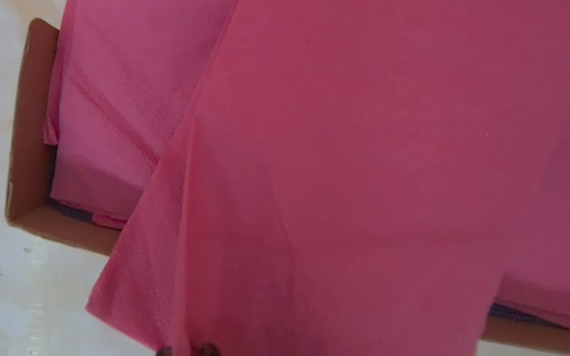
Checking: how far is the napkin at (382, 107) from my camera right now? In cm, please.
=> Approx. 13 centimetres
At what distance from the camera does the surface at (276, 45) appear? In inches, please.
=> Approx. 5 inches
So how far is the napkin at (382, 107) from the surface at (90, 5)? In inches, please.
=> Approx. 4 inches
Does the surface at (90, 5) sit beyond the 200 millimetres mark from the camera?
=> No
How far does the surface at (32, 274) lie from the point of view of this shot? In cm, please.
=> Approx. 17 centimetres
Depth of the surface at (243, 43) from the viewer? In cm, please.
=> Approx. 12 centimetres
